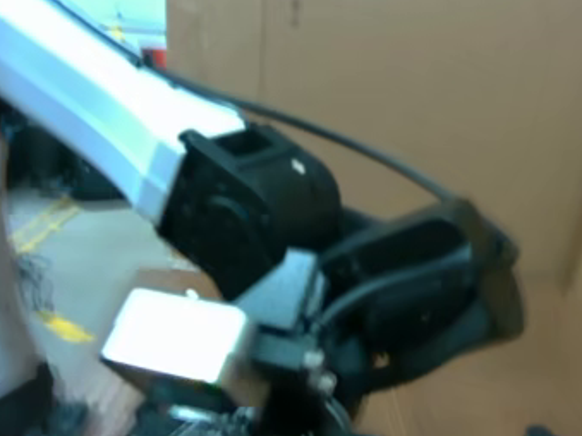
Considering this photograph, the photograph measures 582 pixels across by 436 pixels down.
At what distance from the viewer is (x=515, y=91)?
0.975 meters

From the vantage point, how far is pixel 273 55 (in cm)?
94.2

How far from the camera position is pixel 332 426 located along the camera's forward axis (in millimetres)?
204

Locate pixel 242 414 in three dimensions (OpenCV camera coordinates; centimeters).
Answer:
(-1.4, 6.1, 17.5)

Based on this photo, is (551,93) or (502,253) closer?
(502,253)

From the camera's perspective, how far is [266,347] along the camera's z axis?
0.163 meters

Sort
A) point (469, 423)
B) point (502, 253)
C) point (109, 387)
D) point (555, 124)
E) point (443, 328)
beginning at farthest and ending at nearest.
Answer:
point (555, 124) → point (109, 387) → point (469, 423) → point (502, 253) → point (443, 328)

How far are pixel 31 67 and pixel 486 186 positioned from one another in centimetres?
88.1

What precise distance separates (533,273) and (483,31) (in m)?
0.495

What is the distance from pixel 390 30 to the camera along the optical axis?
93.5 cm

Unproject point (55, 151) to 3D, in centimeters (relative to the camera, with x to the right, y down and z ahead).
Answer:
(-129.8, -36.6, 341.3)

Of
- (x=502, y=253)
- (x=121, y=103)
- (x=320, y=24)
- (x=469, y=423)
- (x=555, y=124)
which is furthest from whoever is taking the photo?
(x=555, y=124)

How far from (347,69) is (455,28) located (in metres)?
0.199

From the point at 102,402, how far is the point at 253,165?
529 mm

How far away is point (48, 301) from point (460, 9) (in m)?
2.316

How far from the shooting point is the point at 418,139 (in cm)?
100.3

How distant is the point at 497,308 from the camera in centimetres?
22.2

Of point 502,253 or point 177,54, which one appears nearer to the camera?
point 502,253

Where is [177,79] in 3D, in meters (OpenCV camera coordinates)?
(-0.060, -0.076, 0.325)

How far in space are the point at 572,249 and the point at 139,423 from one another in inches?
40.52

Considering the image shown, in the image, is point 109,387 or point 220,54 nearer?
point 109,387

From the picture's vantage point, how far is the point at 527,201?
104.5 centimetres

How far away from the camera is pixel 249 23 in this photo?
3.025 ft
